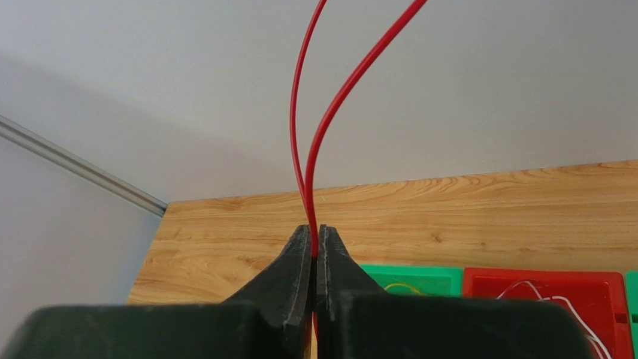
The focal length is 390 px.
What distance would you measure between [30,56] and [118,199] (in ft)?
1.506

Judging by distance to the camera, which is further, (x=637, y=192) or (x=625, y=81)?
(x=637, y=192)

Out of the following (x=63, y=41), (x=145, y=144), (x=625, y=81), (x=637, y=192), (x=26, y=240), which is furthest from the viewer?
(x=26, y=240)

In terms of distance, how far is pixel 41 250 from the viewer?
789 millimetres

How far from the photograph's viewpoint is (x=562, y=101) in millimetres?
356

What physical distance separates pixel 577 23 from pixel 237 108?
0.367 metres

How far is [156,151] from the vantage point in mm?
699

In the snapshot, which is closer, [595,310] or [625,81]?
[595,310]

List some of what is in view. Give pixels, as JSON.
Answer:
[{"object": "red cable", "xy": [293, 112]}]

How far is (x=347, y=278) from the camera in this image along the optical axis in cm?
9.2

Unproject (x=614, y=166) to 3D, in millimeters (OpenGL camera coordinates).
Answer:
(311, 13, -407)

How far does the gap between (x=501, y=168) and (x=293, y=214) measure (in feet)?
1.105

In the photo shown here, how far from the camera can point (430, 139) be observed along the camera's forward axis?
45.9cm

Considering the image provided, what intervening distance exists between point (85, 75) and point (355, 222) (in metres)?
0.433

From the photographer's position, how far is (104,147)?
746 mm

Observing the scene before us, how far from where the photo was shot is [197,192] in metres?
0.836

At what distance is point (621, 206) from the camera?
1.261 feet

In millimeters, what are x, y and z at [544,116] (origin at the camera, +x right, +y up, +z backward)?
(220, 61, -378)
